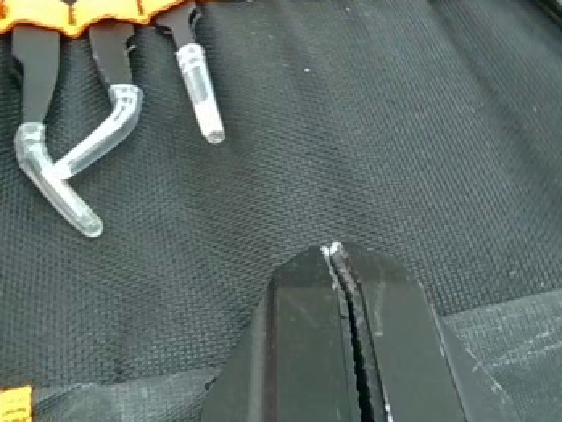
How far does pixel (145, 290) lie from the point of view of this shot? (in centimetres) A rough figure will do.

approx. 10cm

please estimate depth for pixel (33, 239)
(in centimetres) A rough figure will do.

approx. 10cm

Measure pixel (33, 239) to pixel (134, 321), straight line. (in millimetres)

approx. 22mm

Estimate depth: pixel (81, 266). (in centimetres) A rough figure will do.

approx. 10cm

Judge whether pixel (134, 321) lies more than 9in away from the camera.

nope

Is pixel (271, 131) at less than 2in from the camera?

nope

